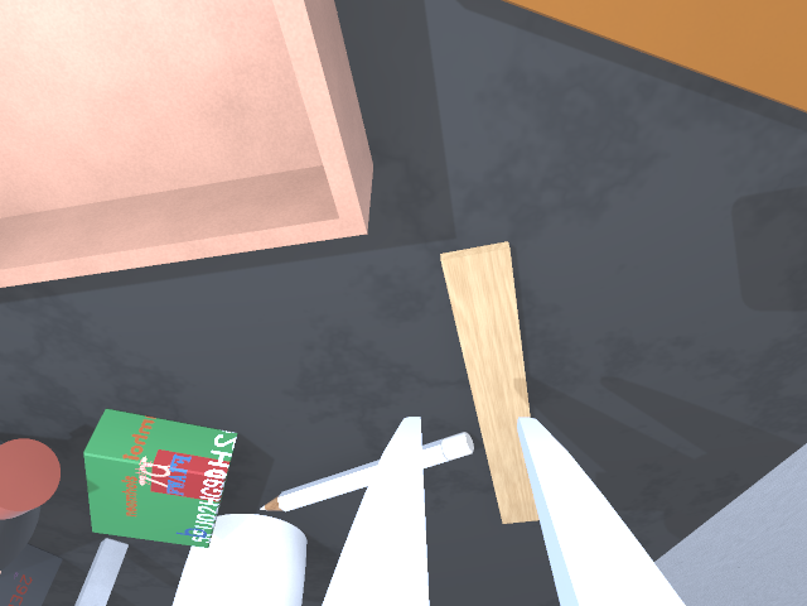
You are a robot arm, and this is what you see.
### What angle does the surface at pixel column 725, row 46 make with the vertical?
Approx. 90 deg.

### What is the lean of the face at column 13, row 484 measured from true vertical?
Approx. 0 deg.

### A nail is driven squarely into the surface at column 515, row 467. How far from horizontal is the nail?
Approx. 90 deg.

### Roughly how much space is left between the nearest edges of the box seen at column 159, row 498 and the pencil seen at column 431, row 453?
Approx. 2.2 centimetres.

